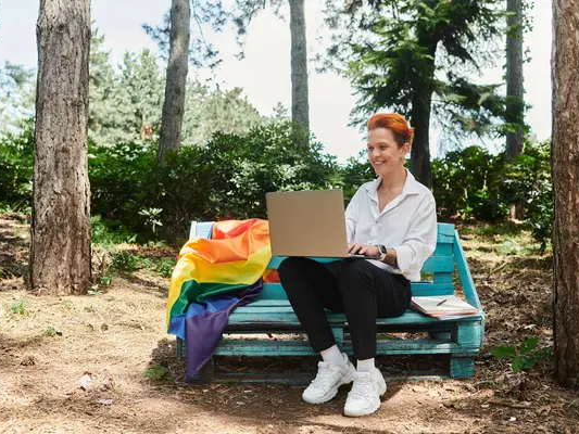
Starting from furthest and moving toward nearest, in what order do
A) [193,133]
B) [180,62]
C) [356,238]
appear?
[193,133]
[180,62]
[356,238]

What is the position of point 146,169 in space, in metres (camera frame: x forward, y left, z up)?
(9.30, 2.22, 0.73)

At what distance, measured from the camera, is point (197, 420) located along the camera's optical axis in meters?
2.79

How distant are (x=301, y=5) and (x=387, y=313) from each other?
1085cm

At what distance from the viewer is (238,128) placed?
4658 cm

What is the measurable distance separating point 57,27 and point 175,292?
9.32 ft

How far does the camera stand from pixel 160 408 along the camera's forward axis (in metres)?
2.92

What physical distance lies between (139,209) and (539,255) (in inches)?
205

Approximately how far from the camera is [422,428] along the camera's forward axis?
2700 millimetres

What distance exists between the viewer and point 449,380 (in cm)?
332

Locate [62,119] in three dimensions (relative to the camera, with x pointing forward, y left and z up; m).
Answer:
(4.94, 1.87, 0.80)

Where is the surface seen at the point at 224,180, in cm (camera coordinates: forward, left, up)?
(884, 96, 53)

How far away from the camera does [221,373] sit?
3.41 m

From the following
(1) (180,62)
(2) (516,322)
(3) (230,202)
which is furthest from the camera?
(1) (180,62)

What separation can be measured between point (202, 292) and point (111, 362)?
704mm

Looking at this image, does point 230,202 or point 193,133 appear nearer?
point 230,202

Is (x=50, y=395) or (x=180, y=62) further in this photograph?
(x=180, y=62)

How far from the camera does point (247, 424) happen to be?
2.75m

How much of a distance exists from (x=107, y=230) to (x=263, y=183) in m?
2.35

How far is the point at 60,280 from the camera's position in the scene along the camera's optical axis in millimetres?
4900

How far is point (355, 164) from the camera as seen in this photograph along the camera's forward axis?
1036 centimetres

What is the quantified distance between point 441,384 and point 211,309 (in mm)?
1310

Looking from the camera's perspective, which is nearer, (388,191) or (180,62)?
(388,191)
